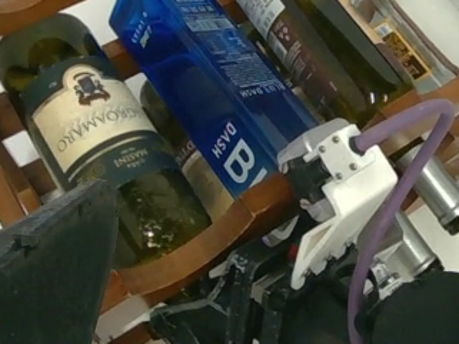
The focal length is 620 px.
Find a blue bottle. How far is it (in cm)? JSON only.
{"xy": [235, 104], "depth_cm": 40.6}
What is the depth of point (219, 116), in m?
0.412
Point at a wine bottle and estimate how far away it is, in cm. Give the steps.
Location: (96, 139)
Opposite edges: (49, 169), (141, 108)
Size in the image = √((141 - 49)² + (169 - 108)²) = 110 px
True size ≈ 6.9 cm
Distance = focal length × true size / size in the image = 620 × 6.9 / 110 = 38.9 cm
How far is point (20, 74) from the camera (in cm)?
40.5
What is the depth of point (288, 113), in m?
0.417
